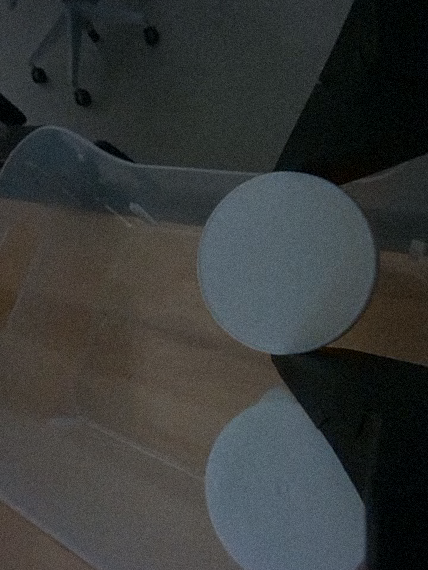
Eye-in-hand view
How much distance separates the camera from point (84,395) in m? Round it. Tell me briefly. The range from the camera to point (84,395) is 0.21 metres.
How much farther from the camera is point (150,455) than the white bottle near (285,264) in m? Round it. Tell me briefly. Taking the white bottle near (285,264) as the reference, point (150,455) is farther away by 0.10 metres.
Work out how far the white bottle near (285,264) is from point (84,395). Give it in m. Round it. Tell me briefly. The segment joining the white bottle near (285,264) and point (84,395) has a length of 0.17 metres.
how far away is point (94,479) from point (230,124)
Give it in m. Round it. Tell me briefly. Between point (230,124) and point (94,479), the distance is 1.47 metres.
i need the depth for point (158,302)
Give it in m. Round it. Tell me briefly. The camera sees point (158,302) at a depth of 0.22 metres.
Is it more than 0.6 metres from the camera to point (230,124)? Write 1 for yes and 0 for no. 1
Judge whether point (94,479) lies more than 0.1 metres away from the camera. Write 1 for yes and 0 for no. 1
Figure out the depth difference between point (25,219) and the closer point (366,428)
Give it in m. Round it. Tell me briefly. Point (25,219) is farther from the camera than point (366,428) by 0.23 metres.
